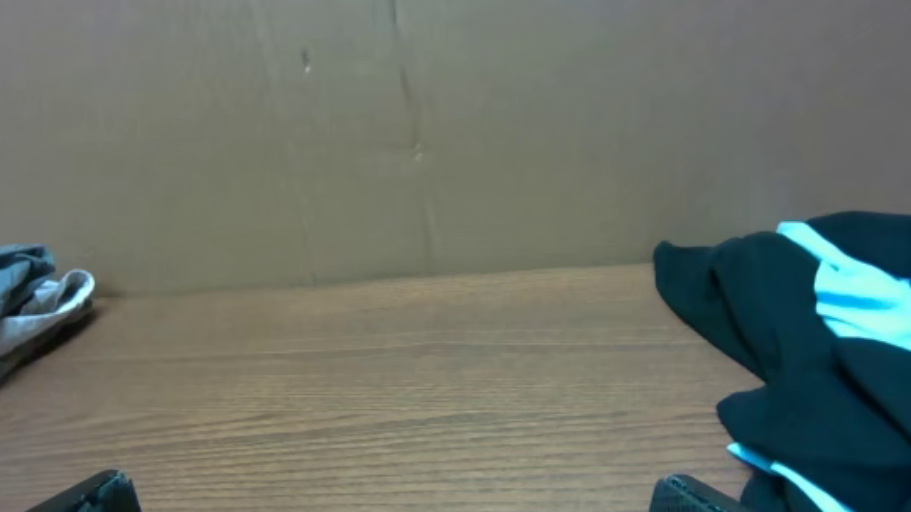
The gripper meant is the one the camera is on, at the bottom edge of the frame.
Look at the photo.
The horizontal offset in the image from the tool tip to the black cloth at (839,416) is 25.2 centimetres right.
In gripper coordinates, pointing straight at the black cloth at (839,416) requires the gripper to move down.
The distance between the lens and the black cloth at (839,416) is 30.7 centimetres.
